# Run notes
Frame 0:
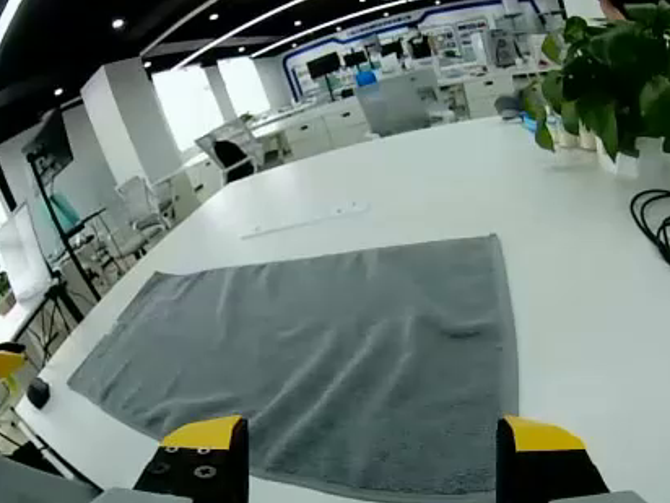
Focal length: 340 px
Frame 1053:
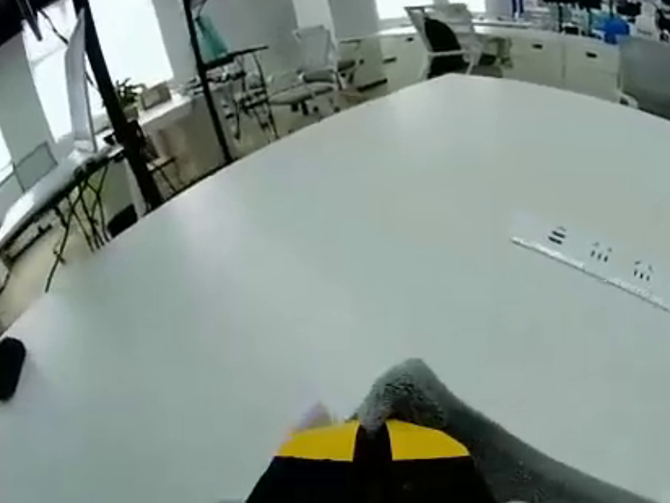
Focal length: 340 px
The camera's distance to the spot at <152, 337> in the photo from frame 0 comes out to 50.8 centimeters.
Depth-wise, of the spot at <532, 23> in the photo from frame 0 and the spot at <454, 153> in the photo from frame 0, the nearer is the spot at <454, 153> in the photo from frame 0.
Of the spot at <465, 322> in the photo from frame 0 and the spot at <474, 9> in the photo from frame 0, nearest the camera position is the spot at <465, 322> in the photo from frame 0.
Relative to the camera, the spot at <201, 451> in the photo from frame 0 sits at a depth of 8.1 centimeters.
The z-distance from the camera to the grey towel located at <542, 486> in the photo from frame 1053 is 10.6 centimeters.
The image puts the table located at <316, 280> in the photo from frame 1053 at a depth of 27.9 centimeters.
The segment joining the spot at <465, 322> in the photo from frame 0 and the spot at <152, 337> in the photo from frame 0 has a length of 48.5 centimeters.
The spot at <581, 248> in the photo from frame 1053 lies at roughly 23.5 centimeters from the camera.
